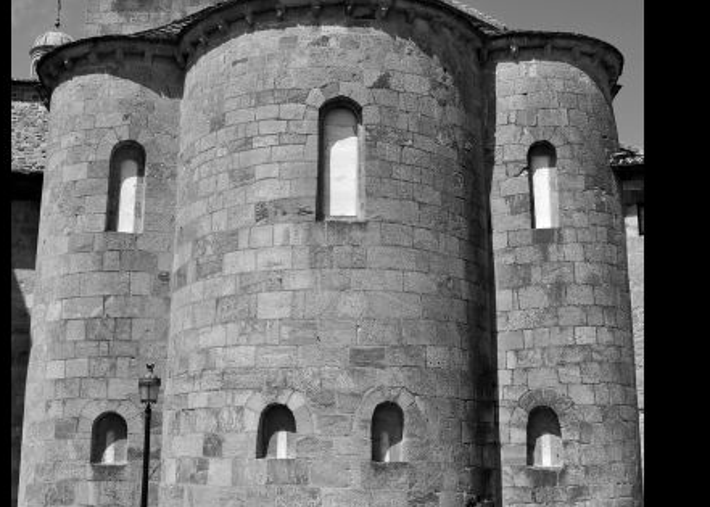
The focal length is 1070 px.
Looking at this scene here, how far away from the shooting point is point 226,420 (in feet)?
55.8

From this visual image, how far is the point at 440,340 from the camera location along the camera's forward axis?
17.5m

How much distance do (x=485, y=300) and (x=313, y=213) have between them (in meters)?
3.63

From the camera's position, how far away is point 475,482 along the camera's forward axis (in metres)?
17.5

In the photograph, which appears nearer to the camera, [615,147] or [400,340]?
[400,340]

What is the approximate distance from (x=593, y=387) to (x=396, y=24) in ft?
24.0

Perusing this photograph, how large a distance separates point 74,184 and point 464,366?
8.13m

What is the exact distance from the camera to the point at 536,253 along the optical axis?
19.8 meters

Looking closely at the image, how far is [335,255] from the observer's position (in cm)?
1715

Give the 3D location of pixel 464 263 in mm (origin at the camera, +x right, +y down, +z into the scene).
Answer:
(1865, 157, 18334)

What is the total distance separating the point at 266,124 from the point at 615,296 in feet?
24.2

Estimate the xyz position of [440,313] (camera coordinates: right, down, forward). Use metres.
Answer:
(1.39, 0.96, 17.60)

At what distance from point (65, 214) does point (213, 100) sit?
12.4 feet

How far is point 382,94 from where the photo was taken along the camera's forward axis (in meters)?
18.0

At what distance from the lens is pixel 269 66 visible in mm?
18114

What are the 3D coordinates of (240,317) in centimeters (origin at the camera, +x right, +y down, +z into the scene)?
(-183, 103, 1724)

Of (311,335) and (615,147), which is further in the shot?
(615,147)

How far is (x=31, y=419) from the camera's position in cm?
1945

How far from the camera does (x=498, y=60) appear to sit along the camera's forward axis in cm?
2067

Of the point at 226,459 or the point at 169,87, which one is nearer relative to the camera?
the point at 226,459

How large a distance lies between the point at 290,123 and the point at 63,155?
17.5 feet
